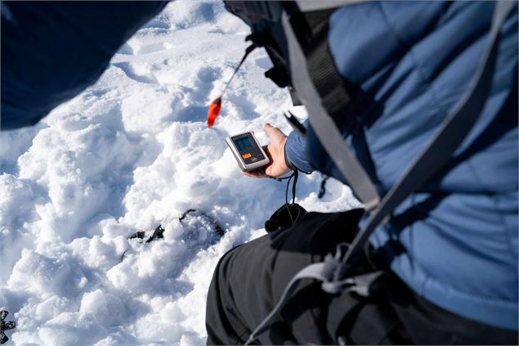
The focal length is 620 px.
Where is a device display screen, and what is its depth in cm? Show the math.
Location: (248, 148)
Endpoints: (237, 136), (258, 160)
Span in the image = sqrt((258 - 237)^2 + (160 - 136)^2) = 32 px
Physical span: about 7.6 cm
Distance = focal length * physical span / span in the image = 620 * 7.6 / 32 = 147.2 cm
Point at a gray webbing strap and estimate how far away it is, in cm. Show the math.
Location: (326, 123)
Endpoints: (282, 15), (370, 208)
Span in the image = sqrt((370 - 282)^2 + (208 - 15)^2) = 212 px
Physical span: about 29.1 cm
Distance = focal length * physical span / span in the image = 620 * 29.1 / 212 = 85.1 cm
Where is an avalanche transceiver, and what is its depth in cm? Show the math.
Location: (247, 151)
Endpoints: (233, 136), (261, 166)
Span in the image = sqrt((261 - 233)^2 + (166 - 136)^2) = 41 px
Physical span: about 9.6 cm
Distance = focal length * physical span / span in the image = 620 * 9.6 / 41 = 145.2 cm
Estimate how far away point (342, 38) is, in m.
0.82
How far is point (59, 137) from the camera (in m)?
1.86
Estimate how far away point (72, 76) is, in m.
0.88
